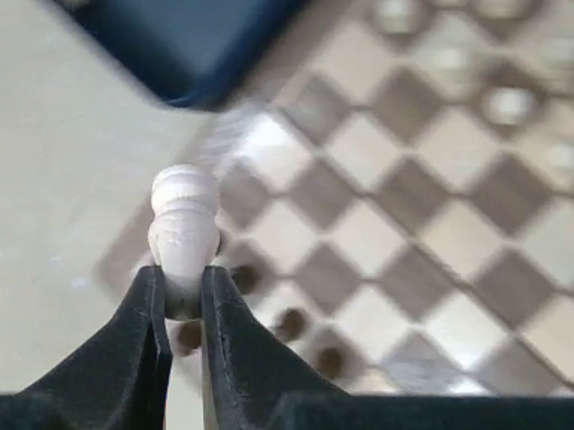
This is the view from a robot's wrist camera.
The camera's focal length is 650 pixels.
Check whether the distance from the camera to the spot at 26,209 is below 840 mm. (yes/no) Yes.
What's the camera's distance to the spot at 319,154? About 328 mm.
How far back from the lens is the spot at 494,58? About 303 mm.
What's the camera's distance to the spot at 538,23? About 298 mm.
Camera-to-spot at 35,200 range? About 406 mm.
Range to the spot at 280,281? About 340 mm.
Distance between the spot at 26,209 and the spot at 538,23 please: About 310 mm.
